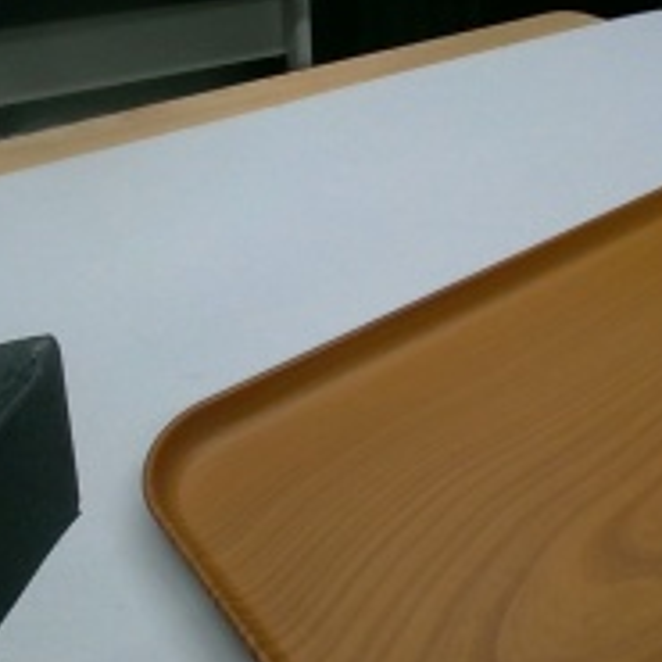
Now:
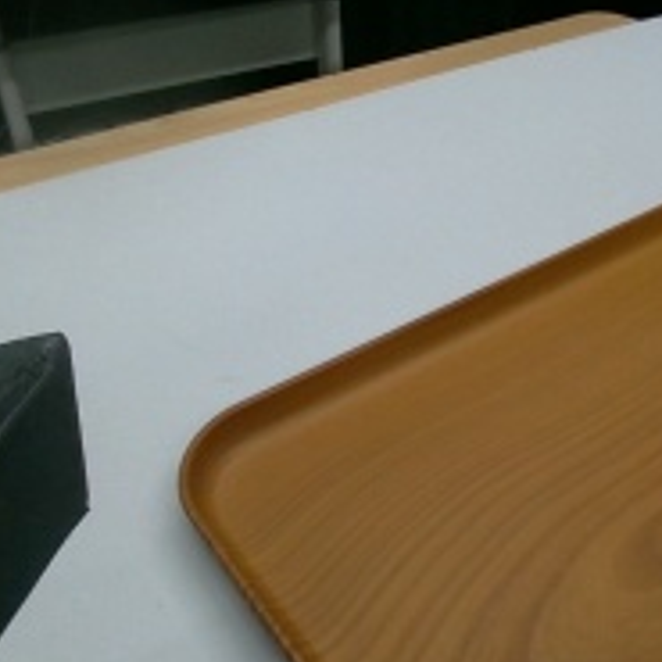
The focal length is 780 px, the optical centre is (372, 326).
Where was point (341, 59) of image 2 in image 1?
[310, 55]
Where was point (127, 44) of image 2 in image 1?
[93, 38]
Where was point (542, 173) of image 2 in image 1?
[510, 170]
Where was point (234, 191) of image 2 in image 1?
[201, 186]
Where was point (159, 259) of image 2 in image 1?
[124, 254]
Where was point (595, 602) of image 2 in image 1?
[561, 597]
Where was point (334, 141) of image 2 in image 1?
[302, 137]
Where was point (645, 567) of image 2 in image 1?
[611, 561]
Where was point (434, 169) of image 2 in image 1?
[403, 166]
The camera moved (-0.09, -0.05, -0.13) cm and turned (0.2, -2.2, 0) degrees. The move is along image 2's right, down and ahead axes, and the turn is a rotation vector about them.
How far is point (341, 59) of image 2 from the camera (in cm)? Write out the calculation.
In image 1: (310, 55)
Lens distortion: small
Without the rotation = (310, 55) rotated by (-0.2, 2.2, 0) degrees = (340, 59)
Shift in x = 340 − 341 = -1 px, too small to triangulate
Depth by eye ≈ 191.4 cm
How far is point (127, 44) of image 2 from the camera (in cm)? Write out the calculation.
In image 1: (93, 38)
Lens distortion: small
Without the rotation = (93, 38) rotated by (-0.2, 2.2, 0) degrees = (127, 45)
Shift in y = 45 − 44 = 1 px, too small to triangulate
Depth by eye ≈ 167.0 cm
